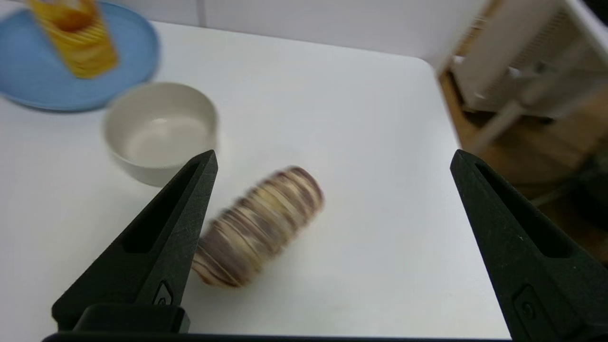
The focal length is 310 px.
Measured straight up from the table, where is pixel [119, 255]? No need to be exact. 247 mm.
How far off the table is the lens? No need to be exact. 324 mm.
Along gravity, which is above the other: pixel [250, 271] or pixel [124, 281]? Pixel [124, 281].
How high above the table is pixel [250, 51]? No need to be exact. 0 mm.
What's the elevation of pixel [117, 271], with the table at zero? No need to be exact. 249 mm.
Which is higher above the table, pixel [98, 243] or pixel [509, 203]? Pixel [509, 203].
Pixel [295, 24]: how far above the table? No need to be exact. 30 mm.
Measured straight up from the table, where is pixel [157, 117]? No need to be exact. 16 mm.
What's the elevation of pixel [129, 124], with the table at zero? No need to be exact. 28 mm.
